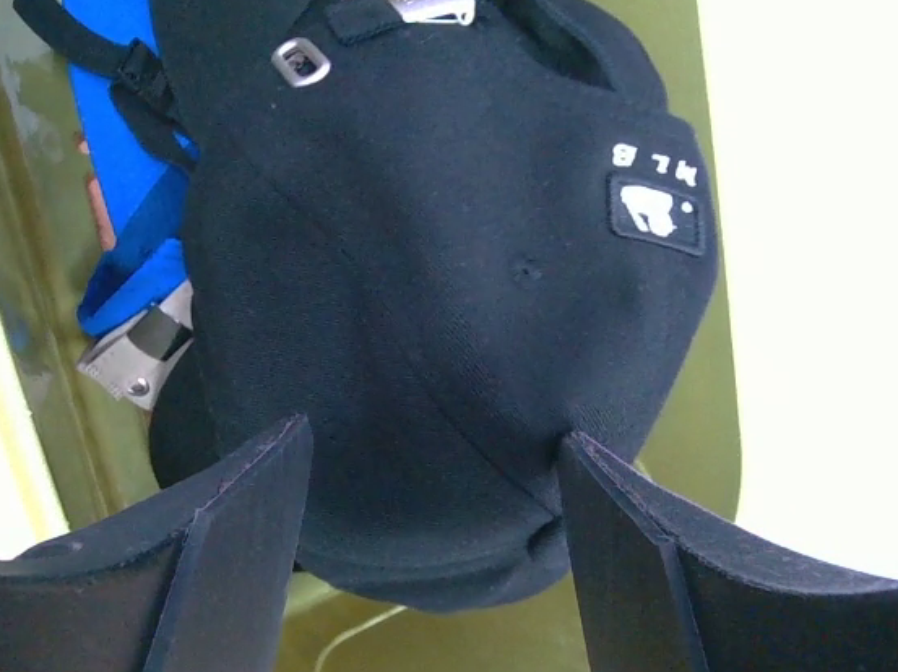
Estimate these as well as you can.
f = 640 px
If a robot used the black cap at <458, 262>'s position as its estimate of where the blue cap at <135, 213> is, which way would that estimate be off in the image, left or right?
Right
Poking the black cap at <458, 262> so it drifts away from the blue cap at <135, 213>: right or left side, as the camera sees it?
Left
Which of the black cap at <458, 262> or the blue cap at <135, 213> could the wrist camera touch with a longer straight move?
The blue cap
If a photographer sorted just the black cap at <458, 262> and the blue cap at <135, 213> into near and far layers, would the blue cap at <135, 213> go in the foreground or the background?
The background
